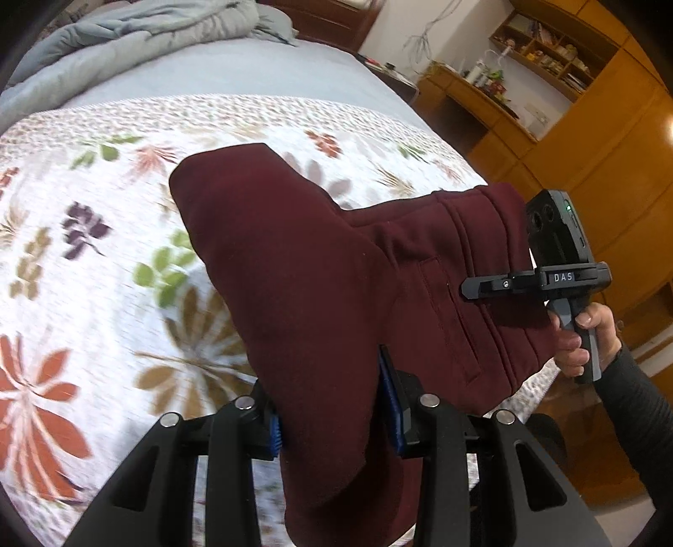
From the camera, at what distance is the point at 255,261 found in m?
0.096

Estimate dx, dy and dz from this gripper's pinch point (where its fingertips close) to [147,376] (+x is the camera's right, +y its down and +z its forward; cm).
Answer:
(-13.9, 3.2, 1.5)

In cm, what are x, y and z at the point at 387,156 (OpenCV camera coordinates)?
(10.2, -25.6, 45.9)

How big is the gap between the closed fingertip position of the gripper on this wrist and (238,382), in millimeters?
93

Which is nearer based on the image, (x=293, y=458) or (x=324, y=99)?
(x=293, y=458)

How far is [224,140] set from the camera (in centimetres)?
32.7

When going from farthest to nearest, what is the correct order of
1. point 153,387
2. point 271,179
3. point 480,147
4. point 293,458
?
point 480,147
point 153,387
point 271,179
point 293,458

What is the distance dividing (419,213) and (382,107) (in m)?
0.688

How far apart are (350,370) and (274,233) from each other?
0.060 metres

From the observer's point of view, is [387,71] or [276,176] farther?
[387,71]

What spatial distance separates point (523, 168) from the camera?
1182 millimetres

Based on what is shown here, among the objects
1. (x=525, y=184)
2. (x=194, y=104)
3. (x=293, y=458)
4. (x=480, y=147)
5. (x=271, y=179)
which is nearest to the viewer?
(x=293, y=458)

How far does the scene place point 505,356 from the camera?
0.184 meters

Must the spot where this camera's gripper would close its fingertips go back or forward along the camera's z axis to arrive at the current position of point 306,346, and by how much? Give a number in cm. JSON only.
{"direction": "back", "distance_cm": 4.3}

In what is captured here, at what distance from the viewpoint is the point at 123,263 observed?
0.185 meters

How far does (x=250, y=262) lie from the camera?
0.315 ft

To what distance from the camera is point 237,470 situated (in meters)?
0.048

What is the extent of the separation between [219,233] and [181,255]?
153mm

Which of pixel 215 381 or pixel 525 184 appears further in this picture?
pixel 525 184

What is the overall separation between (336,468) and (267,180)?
0.126m

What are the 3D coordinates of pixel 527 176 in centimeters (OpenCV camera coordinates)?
(119.2, -68.3, 117.6)

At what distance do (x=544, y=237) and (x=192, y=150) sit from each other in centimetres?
44.3

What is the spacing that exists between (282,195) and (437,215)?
14.7 cm

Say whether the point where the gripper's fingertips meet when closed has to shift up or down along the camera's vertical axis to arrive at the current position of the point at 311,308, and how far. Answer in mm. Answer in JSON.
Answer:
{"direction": "up", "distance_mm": 27}

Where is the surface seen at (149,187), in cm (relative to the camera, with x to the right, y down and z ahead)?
(-22.8, -12.2, 23.8)

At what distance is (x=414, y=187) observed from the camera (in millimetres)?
433

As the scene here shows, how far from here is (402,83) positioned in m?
1.383
